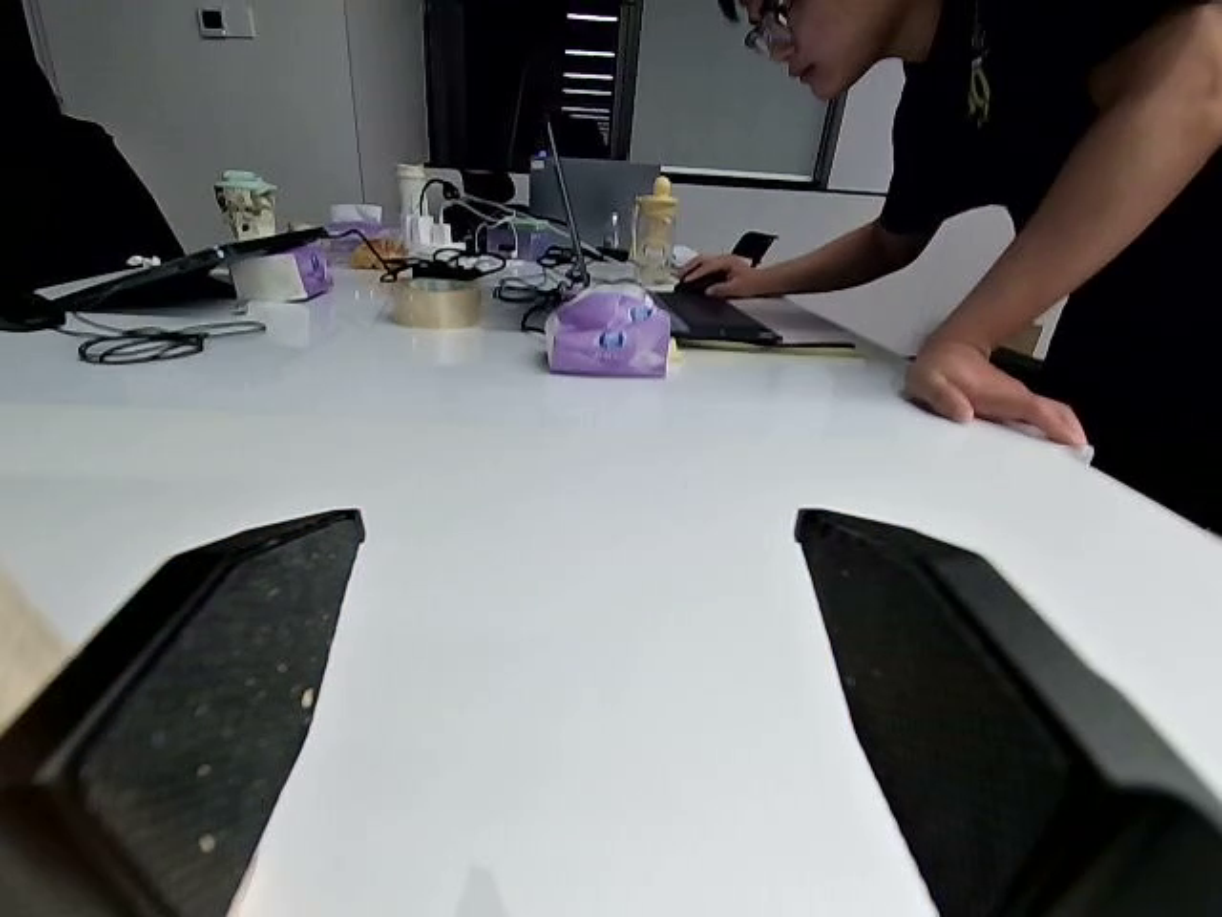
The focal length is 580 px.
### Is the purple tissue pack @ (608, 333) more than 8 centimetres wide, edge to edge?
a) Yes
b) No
a)

